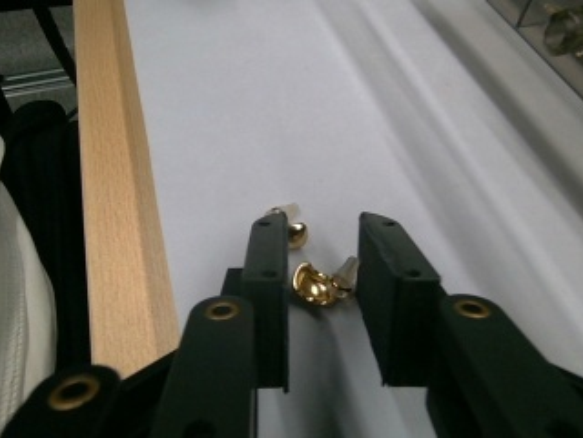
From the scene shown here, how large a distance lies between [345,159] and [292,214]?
0.096 ft

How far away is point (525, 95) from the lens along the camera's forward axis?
0.155 m

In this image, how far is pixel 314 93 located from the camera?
152 millimetres

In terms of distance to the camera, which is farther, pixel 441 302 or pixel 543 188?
pixel 543 188

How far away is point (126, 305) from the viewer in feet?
0.412

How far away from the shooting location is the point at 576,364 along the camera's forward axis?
0.331 feet

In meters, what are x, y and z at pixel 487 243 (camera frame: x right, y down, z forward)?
(0.059, 0.007, 0.119)

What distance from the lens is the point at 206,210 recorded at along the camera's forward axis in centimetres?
12.3

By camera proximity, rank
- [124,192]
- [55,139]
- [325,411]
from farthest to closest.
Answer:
[55,139]
[124,192]
[325,411]

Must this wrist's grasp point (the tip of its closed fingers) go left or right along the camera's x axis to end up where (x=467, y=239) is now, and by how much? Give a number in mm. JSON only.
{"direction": "right", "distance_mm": 45}

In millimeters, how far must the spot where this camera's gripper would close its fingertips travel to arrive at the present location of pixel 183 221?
43

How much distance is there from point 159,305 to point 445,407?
0.090 m

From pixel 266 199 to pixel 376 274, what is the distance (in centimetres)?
5.5

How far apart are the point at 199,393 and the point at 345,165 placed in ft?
0.322

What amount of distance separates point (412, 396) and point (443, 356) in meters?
0.032

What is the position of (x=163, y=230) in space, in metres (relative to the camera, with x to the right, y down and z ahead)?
(-0.038, 0.004, 0.119)

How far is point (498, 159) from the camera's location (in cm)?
13.7

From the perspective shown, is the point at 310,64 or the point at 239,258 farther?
the point at 310,64

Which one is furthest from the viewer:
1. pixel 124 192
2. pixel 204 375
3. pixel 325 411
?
pixel 124 192

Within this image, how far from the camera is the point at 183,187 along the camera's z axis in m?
0.127

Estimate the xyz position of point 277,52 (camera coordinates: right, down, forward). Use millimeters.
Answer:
(-6, -70, 166)

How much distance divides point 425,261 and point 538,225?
0.238ft

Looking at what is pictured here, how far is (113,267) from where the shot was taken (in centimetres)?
13.3

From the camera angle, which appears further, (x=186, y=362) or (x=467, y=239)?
(x=467, y=239)

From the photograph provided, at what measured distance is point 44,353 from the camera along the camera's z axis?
0.172m

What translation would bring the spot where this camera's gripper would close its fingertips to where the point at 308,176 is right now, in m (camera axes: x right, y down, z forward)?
(-0.003, -0.021, 0.019)

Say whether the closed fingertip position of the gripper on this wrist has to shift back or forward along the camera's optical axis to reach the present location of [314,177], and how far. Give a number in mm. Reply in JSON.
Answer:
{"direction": "forward", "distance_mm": 19}
